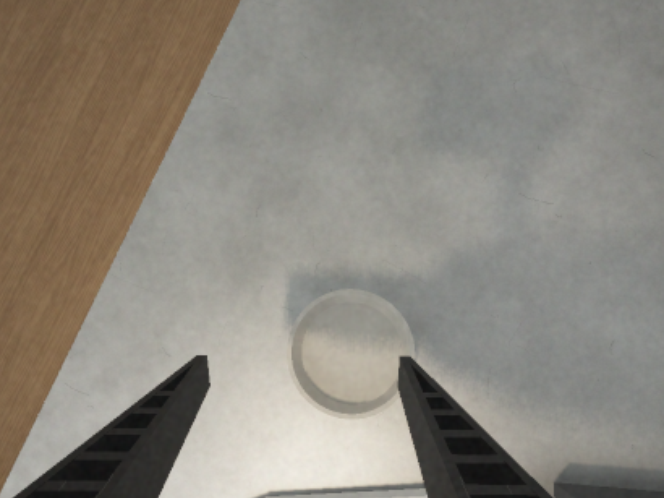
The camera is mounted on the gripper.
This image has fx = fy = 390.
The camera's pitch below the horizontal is 74 degrees.
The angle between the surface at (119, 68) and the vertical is 90 degrees.
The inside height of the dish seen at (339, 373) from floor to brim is 1.3 centimeters.
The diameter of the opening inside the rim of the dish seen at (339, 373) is 6.9 centimeters.
